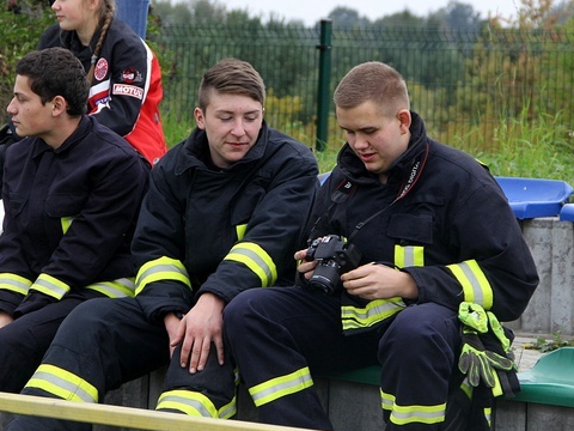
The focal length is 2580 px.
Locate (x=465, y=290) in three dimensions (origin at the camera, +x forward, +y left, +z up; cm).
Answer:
(765, -53, -22)

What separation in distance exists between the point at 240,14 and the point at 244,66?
3160 cm

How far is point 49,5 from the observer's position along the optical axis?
1703cm

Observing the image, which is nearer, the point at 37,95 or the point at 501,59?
the point at 37,95

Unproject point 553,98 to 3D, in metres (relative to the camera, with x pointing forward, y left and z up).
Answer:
(19.71, -2.03, 0.89)

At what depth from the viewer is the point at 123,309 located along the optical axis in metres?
8.66

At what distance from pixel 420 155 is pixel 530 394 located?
81 centimetres

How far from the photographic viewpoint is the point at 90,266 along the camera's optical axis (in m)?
9.04

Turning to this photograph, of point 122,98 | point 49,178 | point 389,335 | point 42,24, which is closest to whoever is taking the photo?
point 389,335

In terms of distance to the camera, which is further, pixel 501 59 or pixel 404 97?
pixel 501 59

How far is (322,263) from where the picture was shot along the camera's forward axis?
7967 mm

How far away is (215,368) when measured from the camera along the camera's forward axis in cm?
816

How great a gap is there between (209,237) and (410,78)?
484 inches

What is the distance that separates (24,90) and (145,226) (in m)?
0.85

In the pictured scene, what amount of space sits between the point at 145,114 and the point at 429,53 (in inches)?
371

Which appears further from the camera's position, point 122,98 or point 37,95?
point 122,98

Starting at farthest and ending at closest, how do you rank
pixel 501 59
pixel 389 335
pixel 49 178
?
pixel 501 59 → pixel 49 178 → pixel 389 335

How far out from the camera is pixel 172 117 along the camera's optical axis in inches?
729

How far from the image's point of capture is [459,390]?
7629mm

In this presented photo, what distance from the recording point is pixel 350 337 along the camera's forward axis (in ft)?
26.8

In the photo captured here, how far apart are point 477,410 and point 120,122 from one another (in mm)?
3629

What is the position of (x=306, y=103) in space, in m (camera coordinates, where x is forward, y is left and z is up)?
(19.98, -0.15, 0.87)

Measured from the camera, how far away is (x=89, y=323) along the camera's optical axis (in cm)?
847
